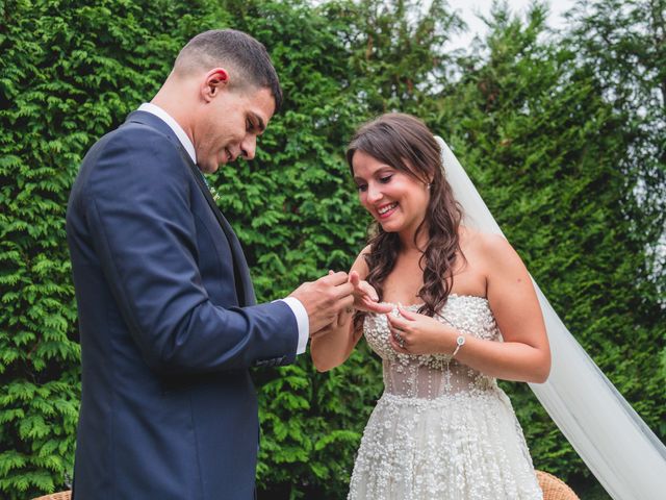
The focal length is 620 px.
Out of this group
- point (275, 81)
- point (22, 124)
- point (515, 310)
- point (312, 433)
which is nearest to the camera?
point (275, 81)

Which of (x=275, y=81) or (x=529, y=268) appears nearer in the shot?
(x=275, y=81)

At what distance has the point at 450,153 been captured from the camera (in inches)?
120

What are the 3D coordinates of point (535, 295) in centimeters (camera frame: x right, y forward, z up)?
(82, 253, -18)

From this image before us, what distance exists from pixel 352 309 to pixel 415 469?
28.2 inches

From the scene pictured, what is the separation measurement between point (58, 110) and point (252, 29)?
1.44 m

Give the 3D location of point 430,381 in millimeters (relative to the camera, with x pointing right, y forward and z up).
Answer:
(409, 2604, -553)

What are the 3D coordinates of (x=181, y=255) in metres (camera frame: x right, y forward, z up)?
(-0.36, 1.49, -0.01)

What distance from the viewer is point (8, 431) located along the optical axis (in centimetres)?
359

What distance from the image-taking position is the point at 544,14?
5.23 m

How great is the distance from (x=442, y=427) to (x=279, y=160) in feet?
8.11

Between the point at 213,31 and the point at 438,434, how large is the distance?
5.72ft

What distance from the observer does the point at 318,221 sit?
4477 millimetres

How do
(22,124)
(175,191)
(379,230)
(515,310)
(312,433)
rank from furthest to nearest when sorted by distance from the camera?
(312,433) > (22,124) > (379,230) > (515,310) > (175,191)

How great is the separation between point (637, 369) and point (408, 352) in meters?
3.71

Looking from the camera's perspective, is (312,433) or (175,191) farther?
(312,433)

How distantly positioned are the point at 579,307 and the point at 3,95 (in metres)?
4.42

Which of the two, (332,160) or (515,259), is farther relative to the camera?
(332,160)

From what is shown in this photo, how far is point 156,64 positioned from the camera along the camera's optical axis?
161 inches

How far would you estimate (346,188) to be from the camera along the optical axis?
14.9 ft

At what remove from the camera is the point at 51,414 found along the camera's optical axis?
11.9 feet

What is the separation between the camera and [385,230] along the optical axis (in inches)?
114

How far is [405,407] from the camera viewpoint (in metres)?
2.61
